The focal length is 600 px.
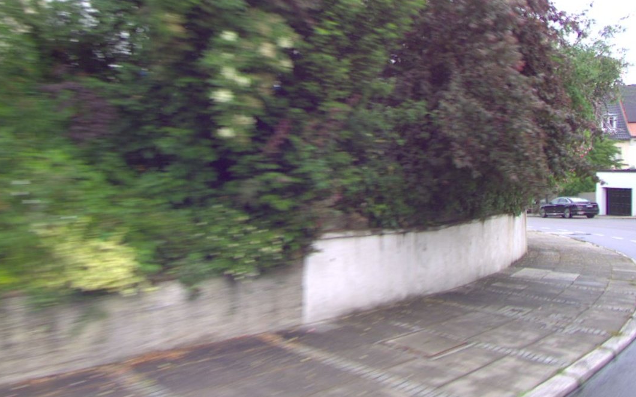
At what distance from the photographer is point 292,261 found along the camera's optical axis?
5.96 meters

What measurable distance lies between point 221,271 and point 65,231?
4.70ft

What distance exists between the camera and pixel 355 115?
7.42 m

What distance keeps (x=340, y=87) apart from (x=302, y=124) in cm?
58

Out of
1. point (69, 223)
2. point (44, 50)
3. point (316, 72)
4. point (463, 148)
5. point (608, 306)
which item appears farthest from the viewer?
point (608, 306)

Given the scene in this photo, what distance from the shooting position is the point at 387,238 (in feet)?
25.0

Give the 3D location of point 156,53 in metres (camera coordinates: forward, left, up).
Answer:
(5.29, 1.48, 1.28)

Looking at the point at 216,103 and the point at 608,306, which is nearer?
the point at 216,103

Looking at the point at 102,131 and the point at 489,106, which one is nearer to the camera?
the point at 102,131

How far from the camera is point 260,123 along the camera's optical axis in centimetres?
598

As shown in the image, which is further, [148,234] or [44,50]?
[44,50]

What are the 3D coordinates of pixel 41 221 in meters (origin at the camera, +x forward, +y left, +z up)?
(4.44, 2.16, -0.17)

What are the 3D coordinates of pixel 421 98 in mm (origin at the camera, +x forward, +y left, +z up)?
(7983, -1331, 1255)

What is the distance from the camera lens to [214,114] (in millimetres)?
5248

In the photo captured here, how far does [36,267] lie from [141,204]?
1.40 m

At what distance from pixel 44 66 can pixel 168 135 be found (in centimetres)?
197

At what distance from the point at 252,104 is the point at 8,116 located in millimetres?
2413

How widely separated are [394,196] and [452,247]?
2012 millimetres

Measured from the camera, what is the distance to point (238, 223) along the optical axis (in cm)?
559

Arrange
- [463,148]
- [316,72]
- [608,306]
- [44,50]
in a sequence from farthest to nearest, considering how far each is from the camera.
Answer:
[608,306] → [463,148] → [44,50] → [316,72]

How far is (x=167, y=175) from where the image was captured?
5.81m

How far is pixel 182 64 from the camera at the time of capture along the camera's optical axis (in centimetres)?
583

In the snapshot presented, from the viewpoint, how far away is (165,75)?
5360 mm
